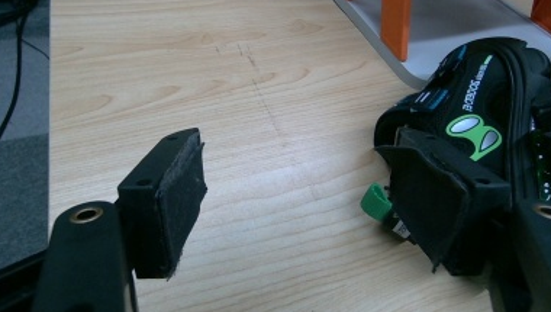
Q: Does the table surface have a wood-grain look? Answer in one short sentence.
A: Yes, the table surface has a wood-grain look.
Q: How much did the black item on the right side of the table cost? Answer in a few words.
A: Can't tell from the photo.
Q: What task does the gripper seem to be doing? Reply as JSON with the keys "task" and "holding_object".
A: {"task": "unclear; the open gripper is over a table, perhaps about to pick something up", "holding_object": false}
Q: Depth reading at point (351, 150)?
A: 24.4 cm
